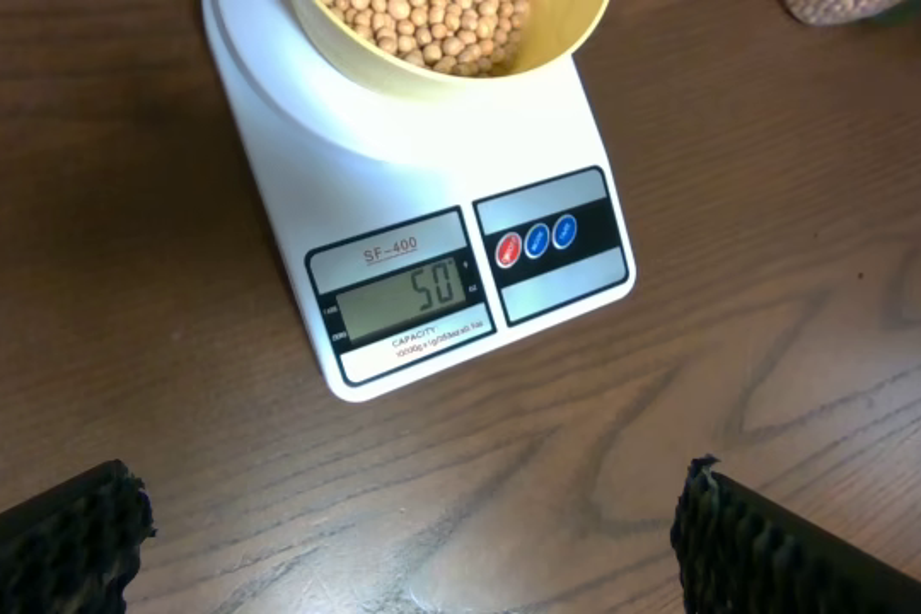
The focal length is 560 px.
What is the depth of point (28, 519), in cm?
7.6
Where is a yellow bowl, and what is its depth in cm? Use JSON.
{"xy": [550, 28], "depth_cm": 20.6}
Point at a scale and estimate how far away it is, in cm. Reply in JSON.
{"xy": [442, 203], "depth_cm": 22.5}
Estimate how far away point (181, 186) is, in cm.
21.8
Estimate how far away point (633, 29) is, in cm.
29.0
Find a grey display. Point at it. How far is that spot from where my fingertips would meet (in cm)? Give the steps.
Where the fingertips would meet: pixel (410, 503), depth ≈ 9.5 cm
Grey display: pixel (417, 292), depth ≈ 22.2 cm
Forward = object depth - fingertip depth = 22.2 - 9.5 = 12.7 cm
Right of the fingertips ≈ 0.1 cm
Down from the fingertips ≈ -4.0 cm
Distance = √(forward² + right² + down²) = √(12.7² + 0.1² + (-4.0)²) = 13.3 cm
